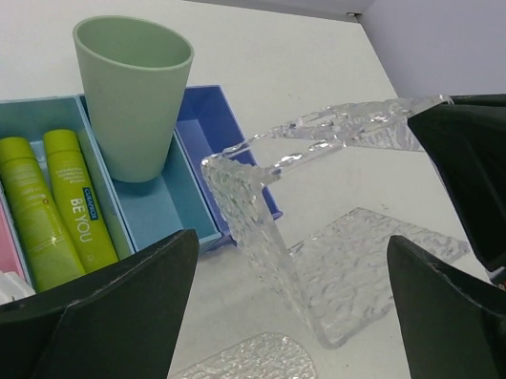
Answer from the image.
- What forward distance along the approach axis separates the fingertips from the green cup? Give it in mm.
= 157
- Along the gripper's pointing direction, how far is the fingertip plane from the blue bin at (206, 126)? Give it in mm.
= 275
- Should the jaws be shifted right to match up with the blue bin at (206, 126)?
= nope
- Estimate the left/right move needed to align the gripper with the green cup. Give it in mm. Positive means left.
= 128
